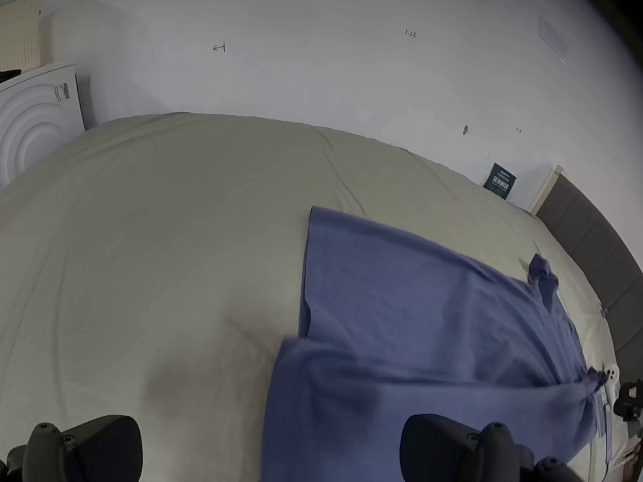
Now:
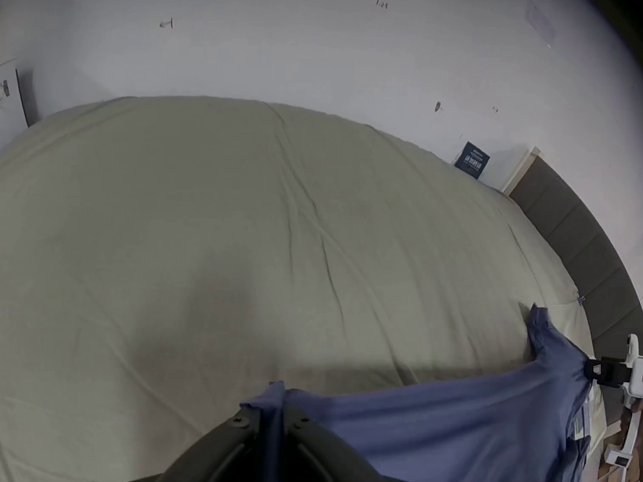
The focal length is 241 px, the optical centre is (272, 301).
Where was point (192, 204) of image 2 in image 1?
[258, 197]
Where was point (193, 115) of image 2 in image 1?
[247, 132]
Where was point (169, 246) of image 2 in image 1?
[241, 225]
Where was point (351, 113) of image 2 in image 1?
[387, 138]
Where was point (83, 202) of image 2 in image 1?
[156, 189]
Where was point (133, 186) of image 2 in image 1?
[203, 181]
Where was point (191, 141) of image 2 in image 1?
[250, 152]
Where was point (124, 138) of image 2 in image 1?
[187, 145]
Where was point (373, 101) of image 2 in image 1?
[406, 126]
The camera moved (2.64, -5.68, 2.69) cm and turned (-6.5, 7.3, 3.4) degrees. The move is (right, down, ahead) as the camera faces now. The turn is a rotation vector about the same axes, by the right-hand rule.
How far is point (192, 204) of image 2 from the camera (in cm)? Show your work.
In image 1: (258, 197)
Lens distortion: too large to triangulate
Depth by eye ≈ 24.9 cm
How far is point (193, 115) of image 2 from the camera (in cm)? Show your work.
In image 1: (247, 132)
Lens distortion: too large to triangulate
Depth by eye ≈ 42.0 cm
